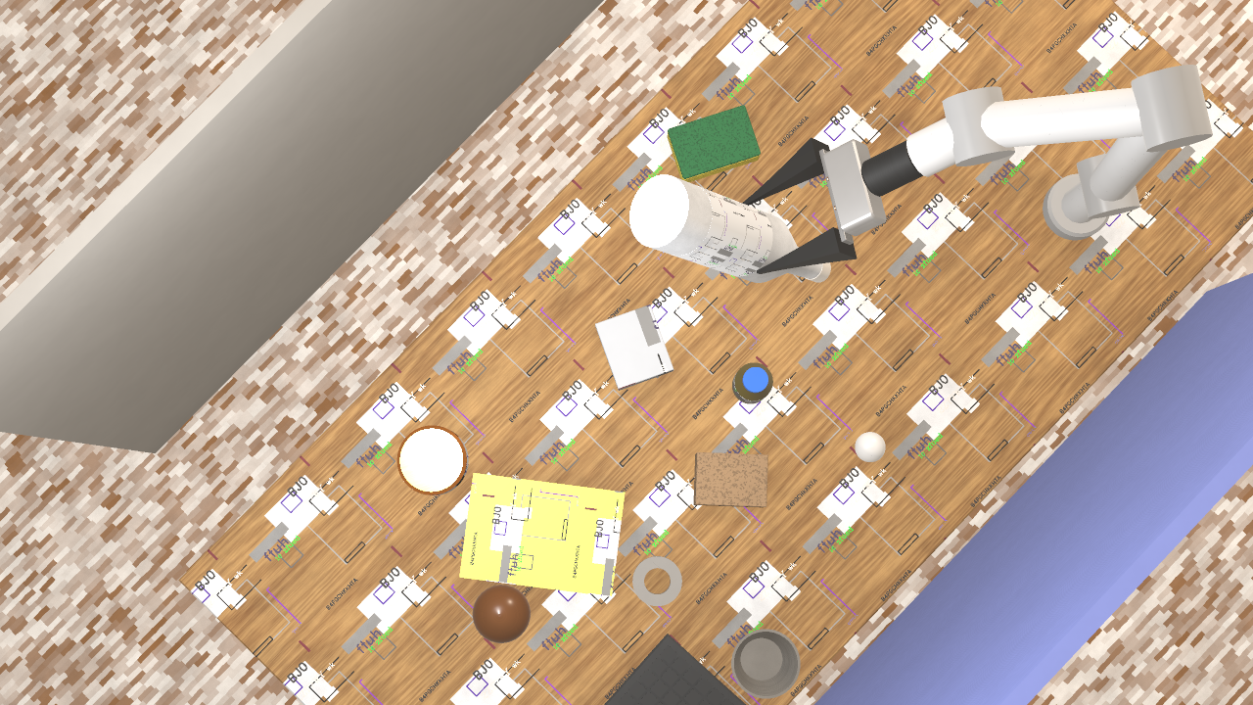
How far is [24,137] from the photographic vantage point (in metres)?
3.068

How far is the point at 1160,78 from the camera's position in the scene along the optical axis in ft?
5.637

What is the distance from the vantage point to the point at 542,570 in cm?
233.0

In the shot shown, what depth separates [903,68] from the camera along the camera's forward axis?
239.5 cm

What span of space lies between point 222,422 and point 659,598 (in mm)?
1000

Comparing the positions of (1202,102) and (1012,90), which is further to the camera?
(1012,90)

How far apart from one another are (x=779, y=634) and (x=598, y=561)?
24.1 centimetres

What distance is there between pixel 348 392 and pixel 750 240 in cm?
119.2

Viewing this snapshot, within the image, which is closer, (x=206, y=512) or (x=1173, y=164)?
(x=1173, y=164)

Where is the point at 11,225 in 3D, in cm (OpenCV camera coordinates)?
(-98.5, -20.3, 305.6)

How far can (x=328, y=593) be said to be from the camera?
233.9 cm

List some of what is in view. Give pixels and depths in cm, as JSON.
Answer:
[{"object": "can", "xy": [433, 460], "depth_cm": 231.8}]

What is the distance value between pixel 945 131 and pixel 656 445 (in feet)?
2.079

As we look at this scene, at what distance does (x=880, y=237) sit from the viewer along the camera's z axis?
237.6 cm

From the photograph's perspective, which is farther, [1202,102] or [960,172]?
[960,172]

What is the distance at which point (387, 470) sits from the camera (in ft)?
7.717

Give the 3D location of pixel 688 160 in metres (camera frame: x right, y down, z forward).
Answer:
(0.076, -0.236, 2.345)

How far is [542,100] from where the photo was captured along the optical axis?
120.91 inches
